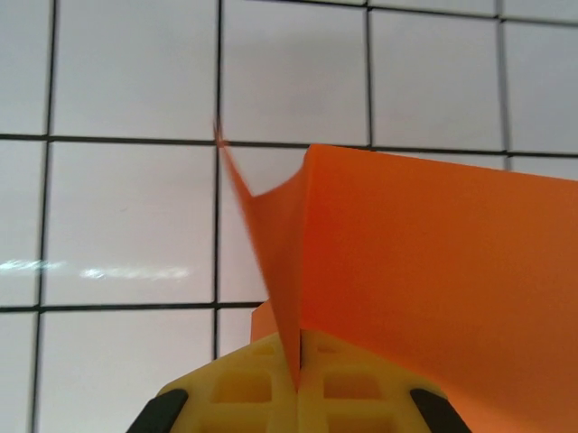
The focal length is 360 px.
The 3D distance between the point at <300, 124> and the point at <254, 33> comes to 6.7 centimetres.
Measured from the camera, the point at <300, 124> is 23.2 centimetres away.
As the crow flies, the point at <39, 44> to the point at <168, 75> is 7.7 centimetres.
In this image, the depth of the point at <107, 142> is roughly 21.5 centimetres.
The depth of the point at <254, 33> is 23.2 centimetres.
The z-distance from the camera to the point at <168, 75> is 22.3 centimetres.
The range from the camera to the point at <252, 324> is 21.6 centimetres.
